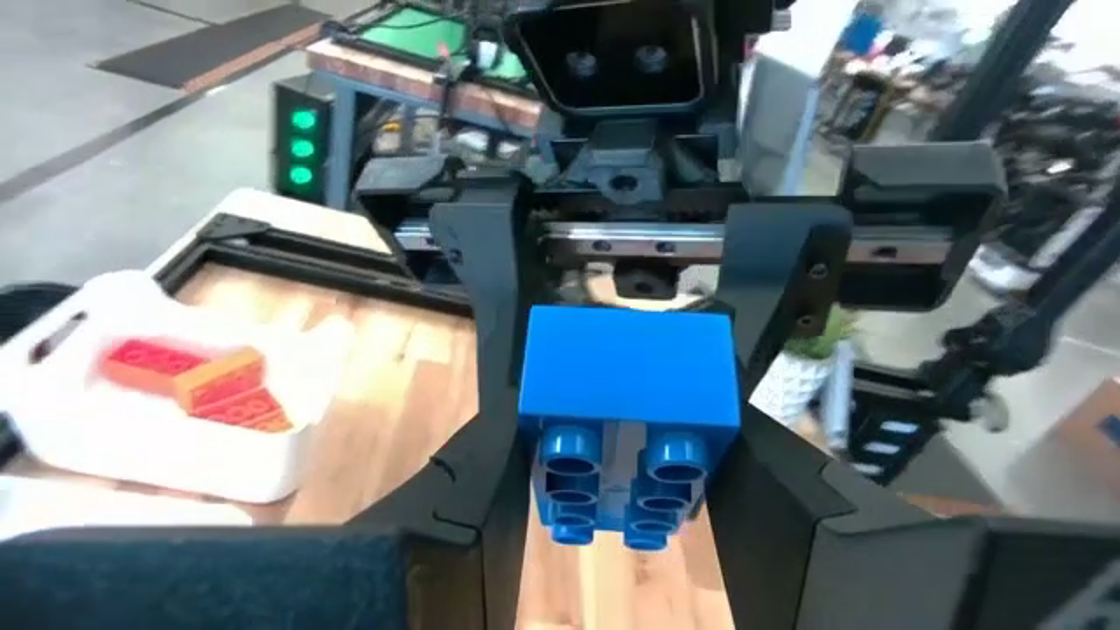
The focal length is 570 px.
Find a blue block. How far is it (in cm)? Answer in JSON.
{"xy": [627, 408], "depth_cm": 8.6}
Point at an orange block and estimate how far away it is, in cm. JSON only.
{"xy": [142, 364], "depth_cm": 44.7}
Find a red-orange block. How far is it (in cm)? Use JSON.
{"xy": [251, 410], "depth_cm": 44.5}
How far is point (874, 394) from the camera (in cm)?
74.9
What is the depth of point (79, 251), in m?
1.705
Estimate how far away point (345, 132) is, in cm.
172.9
